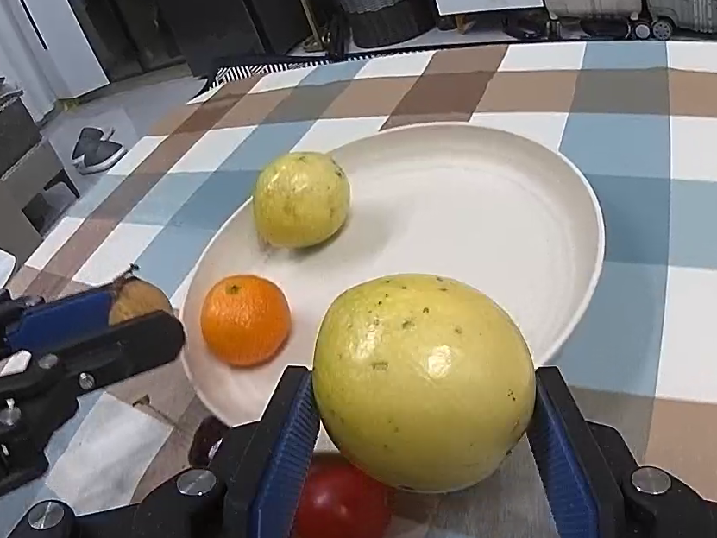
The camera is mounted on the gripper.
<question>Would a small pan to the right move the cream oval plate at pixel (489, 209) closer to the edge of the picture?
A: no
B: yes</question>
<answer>A</answer>
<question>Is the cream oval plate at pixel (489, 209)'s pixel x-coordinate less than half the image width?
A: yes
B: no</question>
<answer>B</answer>
